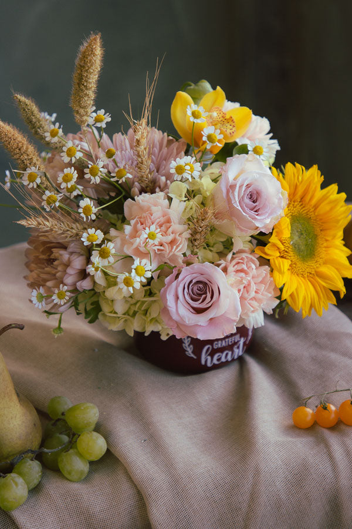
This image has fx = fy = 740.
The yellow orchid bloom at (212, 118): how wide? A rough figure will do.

7 cm

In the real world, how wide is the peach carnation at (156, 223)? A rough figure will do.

6 cm

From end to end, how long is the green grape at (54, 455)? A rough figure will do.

3 cm

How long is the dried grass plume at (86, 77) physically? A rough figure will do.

7 cm

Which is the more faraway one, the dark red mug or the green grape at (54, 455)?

the dark red mug

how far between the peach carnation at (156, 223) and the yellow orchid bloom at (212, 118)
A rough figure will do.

12 cm

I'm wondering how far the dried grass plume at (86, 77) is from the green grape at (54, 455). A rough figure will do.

30 cm

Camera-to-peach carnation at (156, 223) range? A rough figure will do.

58 cm

